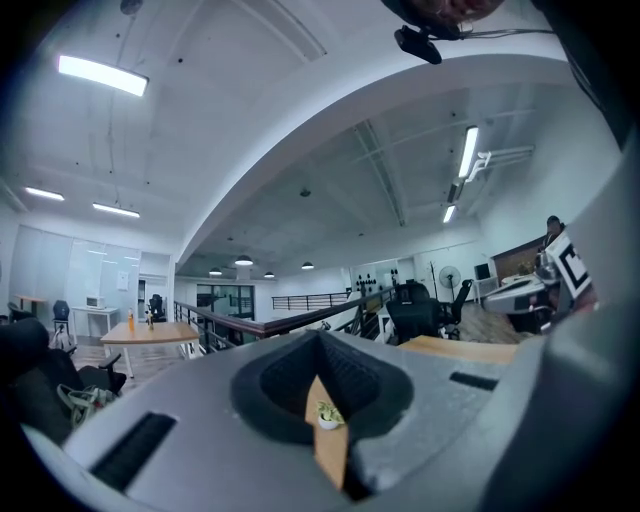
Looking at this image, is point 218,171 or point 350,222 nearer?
point 218,171

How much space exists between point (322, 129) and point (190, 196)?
3875 mm

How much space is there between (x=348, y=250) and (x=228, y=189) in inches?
211.39

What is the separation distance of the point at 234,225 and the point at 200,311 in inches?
144.00

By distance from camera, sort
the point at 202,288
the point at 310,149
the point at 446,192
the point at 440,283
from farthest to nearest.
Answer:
the point at 202,288 → the point at 440,283 → the point at 446,192 → the point at 310,149

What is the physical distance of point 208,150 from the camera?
6.394ft

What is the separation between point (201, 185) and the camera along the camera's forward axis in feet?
8.787

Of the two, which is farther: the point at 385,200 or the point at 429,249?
the point at 429,249

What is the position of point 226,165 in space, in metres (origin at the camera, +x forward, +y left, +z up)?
(2.370, 1.797, 1.734)

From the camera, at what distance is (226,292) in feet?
19.132

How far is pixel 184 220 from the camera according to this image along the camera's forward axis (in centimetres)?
360.4

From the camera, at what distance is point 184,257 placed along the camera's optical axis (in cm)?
298.7

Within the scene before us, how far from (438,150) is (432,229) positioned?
3.582 metres

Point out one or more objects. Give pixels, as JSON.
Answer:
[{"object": "plant", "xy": [327, 413]}]

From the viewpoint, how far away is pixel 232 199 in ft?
4.478

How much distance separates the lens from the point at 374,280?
5709mm

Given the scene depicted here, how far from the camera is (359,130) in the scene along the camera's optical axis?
1.952m

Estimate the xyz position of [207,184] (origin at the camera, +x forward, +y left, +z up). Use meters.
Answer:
(2.695, 2.486, 1.574)
